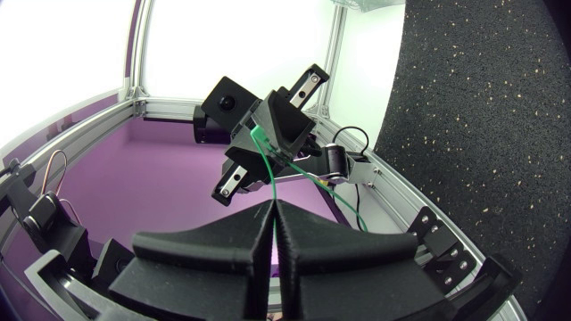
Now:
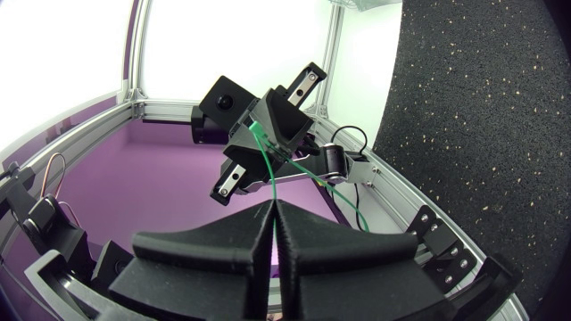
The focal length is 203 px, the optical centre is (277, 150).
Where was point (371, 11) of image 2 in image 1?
[374, 12]
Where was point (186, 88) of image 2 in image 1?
[188, 86]
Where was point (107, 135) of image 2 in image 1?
[108, 132]
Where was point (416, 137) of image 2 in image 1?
[417, 139]
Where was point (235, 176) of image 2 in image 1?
[236, 176]
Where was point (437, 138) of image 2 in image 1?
[438, 140]
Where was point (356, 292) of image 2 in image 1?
on the gripper
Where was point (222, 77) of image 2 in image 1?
[224, 77]
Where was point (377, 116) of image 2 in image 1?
[379, 117]
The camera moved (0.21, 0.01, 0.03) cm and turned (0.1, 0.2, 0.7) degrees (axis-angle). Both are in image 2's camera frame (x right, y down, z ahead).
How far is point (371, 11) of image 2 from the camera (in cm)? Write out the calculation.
In image 1: (374, 12)
Lens distortion: too large to triangulate
Estimated depth ≈ 47.0 cm
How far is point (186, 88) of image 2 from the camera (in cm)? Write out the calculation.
In image 1: (188, 86)
Lens distortion: too large to triangulate
Estimated depth ≈ 68.7 cm
